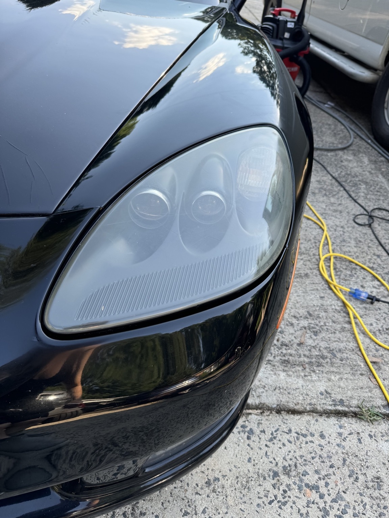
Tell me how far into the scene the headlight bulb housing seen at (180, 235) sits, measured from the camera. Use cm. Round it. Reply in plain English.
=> The camera sees the headlight bulb housing seen at (180, 235) at a depth of 103 centimetres.
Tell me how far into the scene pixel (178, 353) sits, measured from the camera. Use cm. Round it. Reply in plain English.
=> The camera sees pixel (178, 353) at a depth of 95 centimetres.
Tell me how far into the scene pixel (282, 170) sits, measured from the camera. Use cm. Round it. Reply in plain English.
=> The camera sees pixel (282, 170) at a depth of 115 centimetres.
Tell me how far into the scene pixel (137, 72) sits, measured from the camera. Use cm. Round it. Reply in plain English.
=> The camera sees pixel (137, 72) at a depth of 122 centimetres.
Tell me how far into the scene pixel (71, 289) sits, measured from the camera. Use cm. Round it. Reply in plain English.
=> The camera sees pixel (71, 289) at a depth of 96 centimetres.
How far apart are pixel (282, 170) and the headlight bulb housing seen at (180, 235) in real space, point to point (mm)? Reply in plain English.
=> The distance from pixel (282, 170) to the headlight bulb housing seen at (180, 235) is 274 millimetres.
